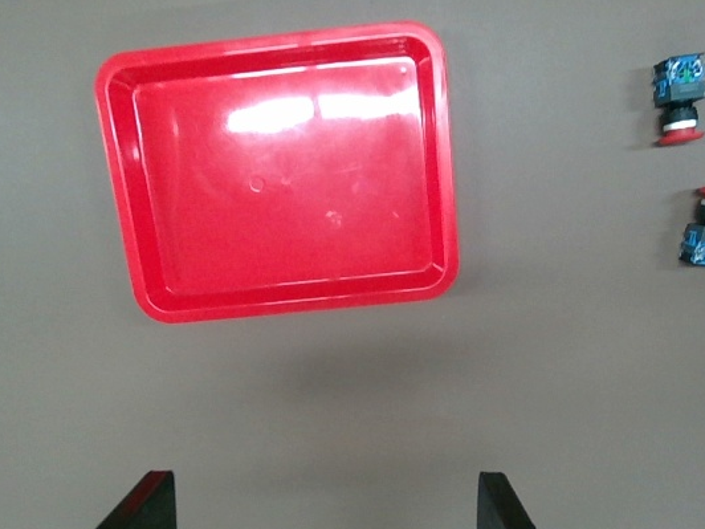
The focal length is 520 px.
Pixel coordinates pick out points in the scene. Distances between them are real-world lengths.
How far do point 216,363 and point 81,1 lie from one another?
385mm

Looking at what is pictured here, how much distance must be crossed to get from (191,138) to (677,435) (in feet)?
2.06

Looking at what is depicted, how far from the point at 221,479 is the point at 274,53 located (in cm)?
46.8

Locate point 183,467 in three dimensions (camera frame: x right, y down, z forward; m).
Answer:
(-0.198, 0.237, 0.590)

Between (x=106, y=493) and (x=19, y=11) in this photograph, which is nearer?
(x=19, y=11)

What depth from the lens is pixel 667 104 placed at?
50.1cm

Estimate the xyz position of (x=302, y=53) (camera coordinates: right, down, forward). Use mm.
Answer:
(-47, -201, 500)

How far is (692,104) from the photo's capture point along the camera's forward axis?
509mm

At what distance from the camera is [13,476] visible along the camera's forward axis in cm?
59.8

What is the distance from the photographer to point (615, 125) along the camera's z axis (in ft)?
1.70

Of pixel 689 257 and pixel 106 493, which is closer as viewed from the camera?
pixel 689 257

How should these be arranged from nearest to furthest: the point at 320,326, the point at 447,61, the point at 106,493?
the point at 447,61
the point at 320,326
the point at 106,493

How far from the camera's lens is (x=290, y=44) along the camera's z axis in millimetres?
488

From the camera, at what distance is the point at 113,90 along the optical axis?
0.50 m

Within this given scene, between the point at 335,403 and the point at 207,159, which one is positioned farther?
the point at 335,403

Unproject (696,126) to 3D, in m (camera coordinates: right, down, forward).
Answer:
(0.347, -0.139, 0.516)

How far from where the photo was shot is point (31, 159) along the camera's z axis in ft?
1.76

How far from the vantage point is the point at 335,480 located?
0.59 meters

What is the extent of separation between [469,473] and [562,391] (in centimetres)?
14.3

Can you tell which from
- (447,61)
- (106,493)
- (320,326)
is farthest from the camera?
(106,493)

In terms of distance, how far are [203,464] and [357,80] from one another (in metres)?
0.46

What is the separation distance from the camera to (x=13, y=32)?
51.6 cm

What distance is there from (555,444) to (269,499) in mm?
340
